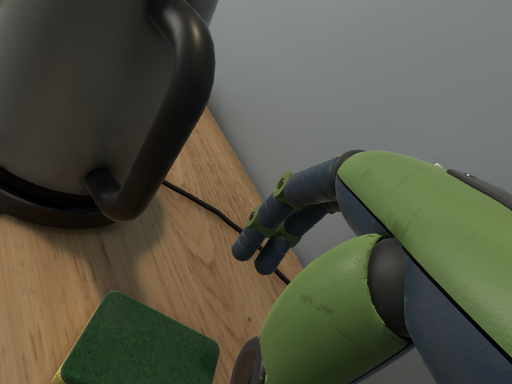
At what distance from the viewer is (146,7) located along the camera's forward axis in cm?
21.4

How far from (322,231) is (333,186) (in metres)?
0.31

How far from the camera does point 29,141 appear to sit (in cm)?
25.3

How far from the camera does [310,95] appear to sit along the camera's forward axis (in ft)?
1.48

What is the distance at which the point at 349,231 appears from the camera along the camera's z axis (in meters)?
0.41

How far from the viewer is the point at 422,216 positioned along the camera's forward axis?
0.07 m

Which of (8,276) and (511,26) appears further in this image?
(511,26)

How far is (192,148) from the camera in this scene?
48.6cm

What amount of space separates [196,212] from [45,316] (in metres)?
0.19

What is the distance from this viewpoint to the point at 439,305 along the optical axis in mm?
61

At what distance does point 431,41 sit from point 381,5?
0.246 ft

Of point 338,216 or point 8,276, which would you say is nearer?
point 8,276

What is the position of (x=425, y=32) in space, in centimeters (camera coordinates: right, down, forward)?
(16.9, -15.9, 35.4)

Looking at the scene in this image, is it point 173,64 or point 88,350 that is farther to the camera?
point 88,350

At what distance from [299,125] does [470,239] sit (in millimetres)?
410

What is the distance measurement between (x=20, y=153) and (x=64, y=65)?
7.9 cm

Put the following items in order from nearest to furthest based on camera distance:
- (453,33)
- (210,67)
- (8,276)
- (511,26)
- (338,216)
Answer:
(210,67), (8,276), (511,26), (453,33), (338,216)

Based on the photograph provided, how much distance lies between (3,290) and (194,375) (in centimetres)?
14.3

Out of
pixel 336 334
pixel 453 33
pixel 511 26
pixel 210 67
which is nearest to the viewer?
pixel 336 334

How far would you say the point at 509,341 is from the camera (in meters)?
0.05

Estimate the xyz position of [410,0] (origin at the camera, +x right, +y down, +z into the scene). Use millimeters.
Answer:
(159, -197, 364)

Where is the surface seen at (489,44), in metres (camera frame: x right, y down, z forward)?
(0.208, -0.131, 0.316)

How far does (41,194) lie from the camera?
28.0 cm
